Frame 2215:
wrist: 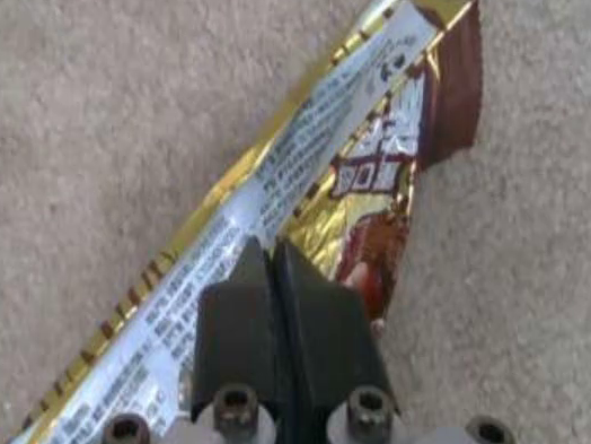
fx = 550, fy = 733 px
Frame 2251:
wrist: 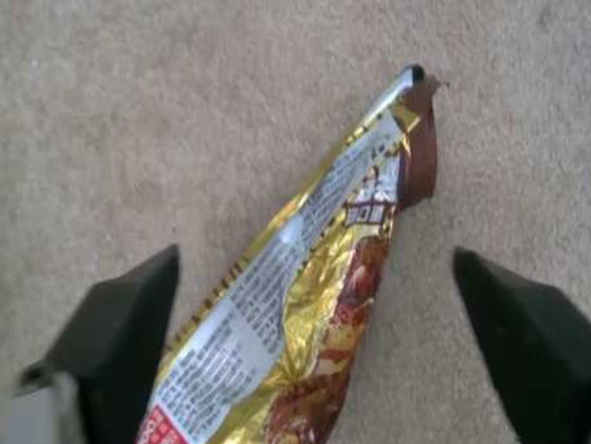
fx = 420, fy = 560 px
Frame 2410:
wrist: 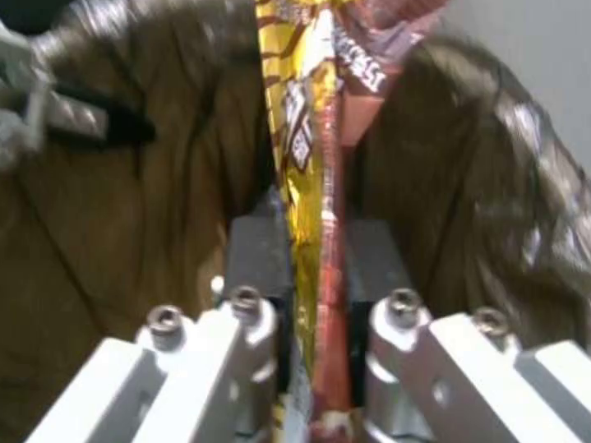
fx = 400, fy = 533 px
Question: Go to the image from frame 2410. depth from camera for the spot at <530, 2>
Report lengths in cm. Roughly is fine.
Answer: About 75 cm

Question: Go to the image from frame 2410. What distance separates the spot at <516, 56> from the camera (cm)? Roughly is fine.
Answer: About 79 cm

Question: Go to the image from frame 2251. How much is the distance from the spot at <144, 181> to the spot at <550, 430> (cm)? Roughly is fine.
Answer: About 19 cm

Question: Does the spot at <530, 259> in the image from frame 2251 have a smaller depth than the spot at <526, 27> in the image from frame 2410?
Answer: Yep

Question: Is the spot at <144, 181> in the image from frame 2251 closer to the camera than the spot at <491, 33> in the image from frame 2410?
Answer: Yep

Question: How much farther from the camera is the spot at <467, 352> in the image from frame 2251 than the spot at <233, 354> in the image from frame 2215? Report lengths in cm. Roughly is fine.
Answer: 10 cm

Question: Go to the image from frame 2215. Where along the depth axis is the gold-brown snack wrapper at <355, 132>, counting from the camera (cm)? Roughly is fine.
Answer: About 14 cm

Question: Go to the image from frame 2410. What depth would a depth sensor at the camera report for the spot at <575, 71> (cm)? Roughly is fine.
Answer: About 74 cm

